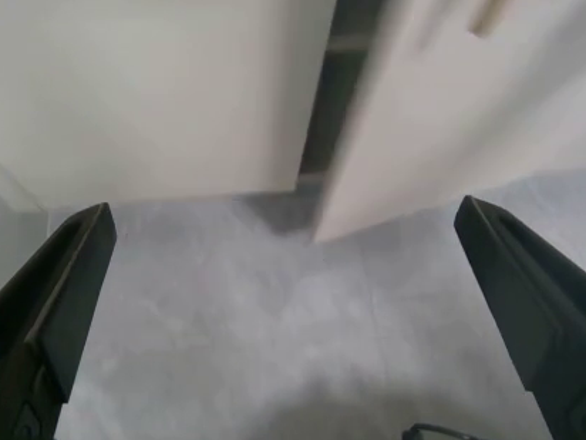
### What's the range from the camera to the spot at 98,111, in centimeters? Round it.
About 48 cm from the camera.

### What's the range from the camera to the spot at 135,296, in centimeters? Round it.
About 75 cm from the camera.

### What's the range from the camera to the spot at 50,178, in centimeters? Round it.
About 57 cm from the camera.

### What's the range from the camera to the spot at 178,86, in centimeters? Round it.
About 47 cm from the camera.

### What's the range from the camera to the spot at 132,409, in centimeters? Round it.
About 69 cm from the camera.

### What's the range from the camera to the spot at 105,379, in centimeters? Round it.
About 70 cm from the camera.

